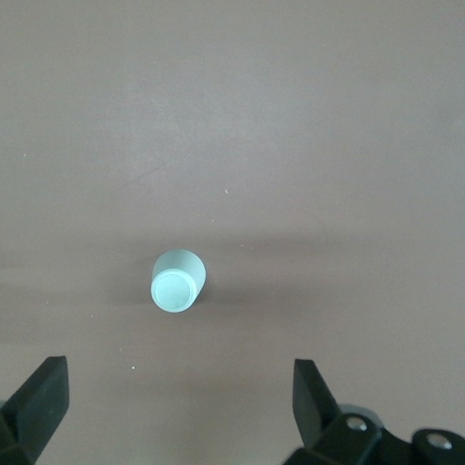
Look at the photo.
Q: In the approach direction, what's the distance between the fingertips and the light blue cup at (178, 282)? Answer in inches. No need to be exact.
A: 12
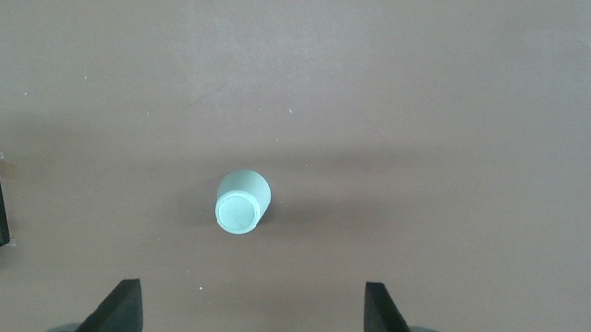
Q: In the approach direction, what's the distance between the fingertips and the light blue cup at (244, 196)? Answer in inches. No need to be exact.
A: 12
